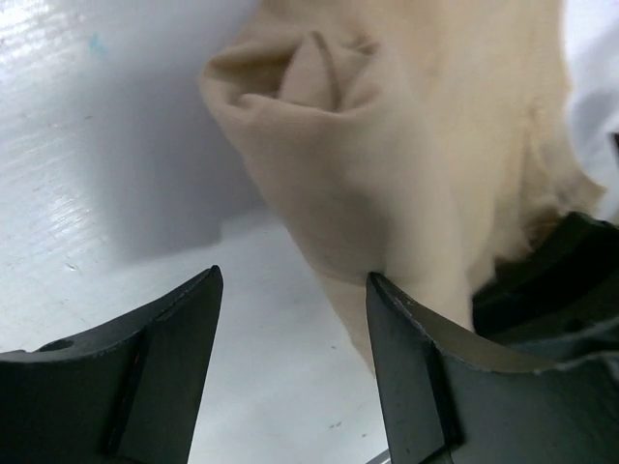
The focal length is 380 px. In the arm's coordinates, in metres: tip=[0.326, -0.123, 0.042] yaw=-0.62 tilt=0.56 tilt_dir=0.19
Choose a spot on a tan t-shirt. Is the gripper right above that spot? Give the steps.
Tan t-shirt: pixel (397, 126)
Going straight down, the gripper lands at: (267, 242)
Offset right in the picture ≈ 0.034 m
Offset up in the picture ≈ 0.059 m
Picture right, in the arm's axes = (cos(yaw), sin(yaw)) = (cos(-0.62), sin(-0.62)) = (0.814, -0.581)
Picture up, in the arm's axes = (-sin(yaw), cos(yaw)) = (0.581, 0.814)
Move = offset right × picture right + offset up × picture up = 0.034 × (0.814, -0.581) + 0.059 × (0.581, 0.814) = (0.062, 0.028) m
New position = tip + move = (0.326, -0.123) + (0.062, 0.028) = (0.388, -0.095) m
Length of the move = √(0.062² + 0.028²) = 0.068 m
Lined up (within 0.02 m)? 0.068 ≥ 0.02, so no
